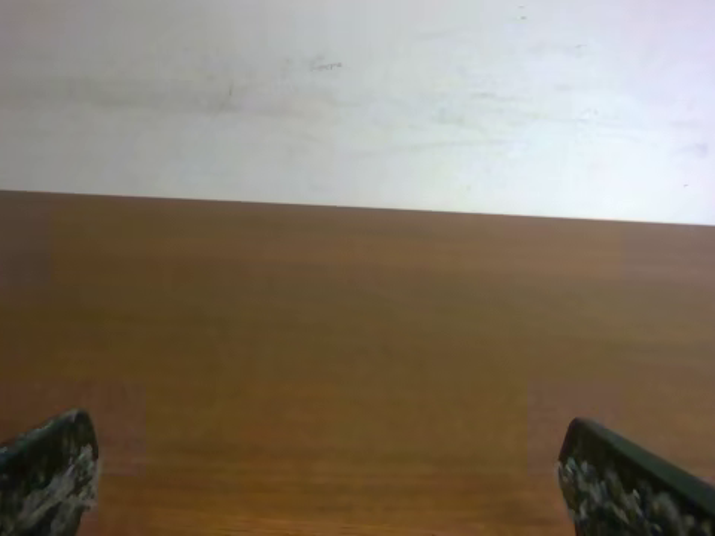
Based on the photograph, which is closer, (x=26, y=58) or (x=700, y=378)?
(x=700, y=378)

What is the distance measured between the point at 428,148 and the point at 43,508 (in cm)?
56.3

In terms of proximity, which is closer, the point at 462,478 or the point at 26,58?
the point at 462,478

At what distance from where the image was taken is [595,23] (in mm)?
520

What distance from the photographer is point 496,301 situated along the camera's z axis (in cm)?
45.5

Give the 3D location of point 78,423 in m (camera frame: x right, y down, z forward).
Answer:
(-0.051, 0.028, 0.085)

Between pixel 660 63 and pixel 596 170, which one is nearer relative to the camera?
pixel 660 63

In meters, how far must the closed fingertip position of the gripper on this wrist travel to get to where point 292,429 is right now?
0.230

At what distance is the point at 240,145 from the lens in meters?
0.592

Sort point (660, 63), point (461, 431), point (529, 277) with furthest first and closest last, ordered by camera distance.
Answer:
point (660, 63) > point (529, 277) > point (461, 431)

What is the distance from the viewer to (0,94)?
0.563 meters

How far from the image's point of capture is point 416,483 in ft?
0.930

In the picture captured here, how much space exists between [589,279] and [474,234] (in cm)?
13.4

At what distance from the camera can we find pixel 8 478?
2.62 inches

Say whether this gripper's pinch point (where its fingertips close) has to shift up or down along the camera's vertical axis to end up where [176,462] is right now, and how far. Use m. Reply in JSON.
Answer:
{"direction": "down", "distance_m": 0.082}

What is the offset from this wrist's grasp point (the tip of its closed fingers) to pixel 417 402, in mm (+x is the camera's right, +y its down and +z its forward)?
(47, 60, 243)

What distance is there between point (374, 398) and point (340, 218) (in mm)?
298

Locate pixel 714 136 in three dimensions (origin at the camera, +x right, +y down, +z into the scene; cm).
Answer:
(41.7, -15.4, 57.9)

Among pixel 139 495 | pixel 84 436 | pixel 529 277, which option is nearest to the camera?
pixel 84 436

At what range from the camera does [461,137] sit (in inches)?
22.98

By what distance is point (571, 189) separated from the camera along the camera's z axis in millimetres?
614

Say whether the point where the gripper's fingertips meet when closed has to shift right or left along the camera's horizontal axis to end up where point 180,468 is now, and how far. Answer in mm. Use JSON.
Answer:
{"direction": "left", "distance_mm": 100}

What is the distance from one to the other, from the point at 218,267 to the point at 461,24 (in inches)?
14.36

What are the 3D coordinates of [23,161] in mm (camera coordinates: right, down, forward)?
(-434, -138, 605)

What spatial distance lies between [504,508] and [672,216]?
520 mm

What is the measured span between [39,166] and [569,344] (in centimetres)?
65.2

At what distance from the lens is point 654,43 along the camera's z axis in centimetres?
53.0
